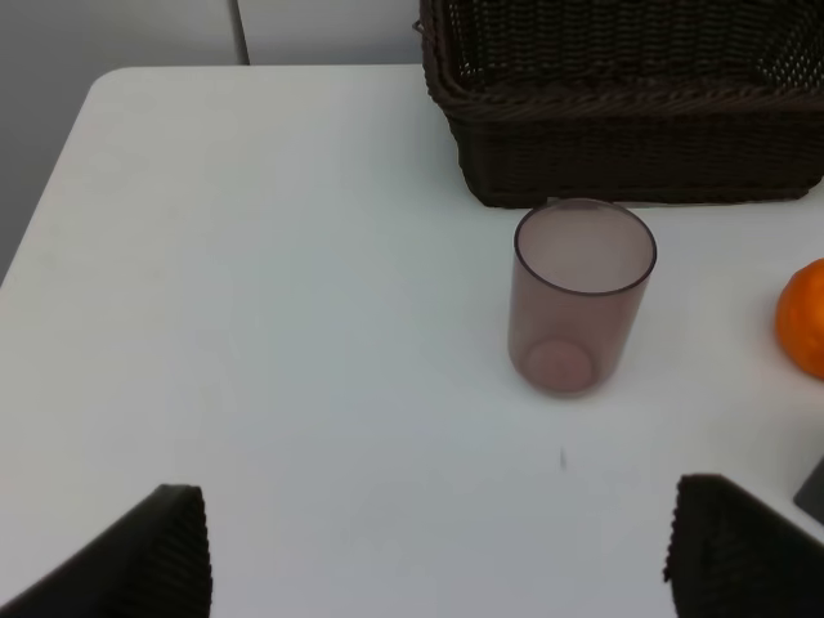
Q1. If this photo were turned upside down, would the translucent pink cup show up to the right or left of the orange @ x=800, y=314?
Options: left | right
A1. right

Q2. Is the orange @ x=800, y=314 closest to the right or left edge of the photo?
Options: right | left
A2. right

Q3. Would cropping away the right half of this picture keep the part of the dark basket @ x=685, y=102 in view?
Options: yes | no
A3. no

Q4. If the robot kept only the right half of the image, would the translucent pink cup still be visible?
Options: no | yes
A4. yes

